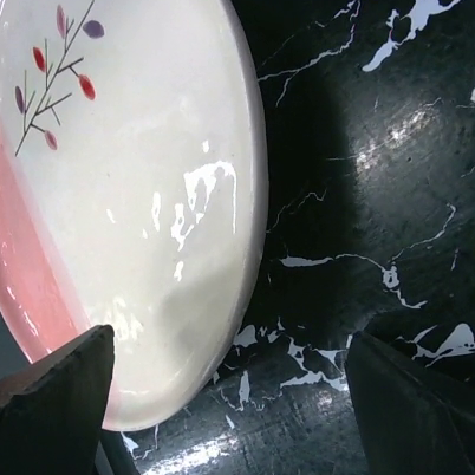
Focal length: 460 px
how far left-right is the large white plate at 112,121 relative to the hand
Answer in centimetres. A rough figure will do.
5 cm left
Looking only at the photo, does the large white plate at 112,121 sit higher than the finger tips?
yes
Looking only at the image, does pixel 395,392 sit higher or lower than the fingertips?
lower
